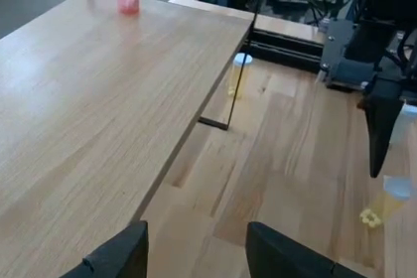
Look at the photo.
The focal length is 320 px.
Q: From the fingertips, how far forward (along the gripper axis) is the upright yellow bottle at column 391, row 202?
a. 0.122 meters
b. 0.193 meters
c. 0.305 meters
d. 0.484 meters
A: b.
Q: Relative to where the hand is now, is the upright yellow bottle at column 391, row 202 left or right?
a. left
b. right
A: b.
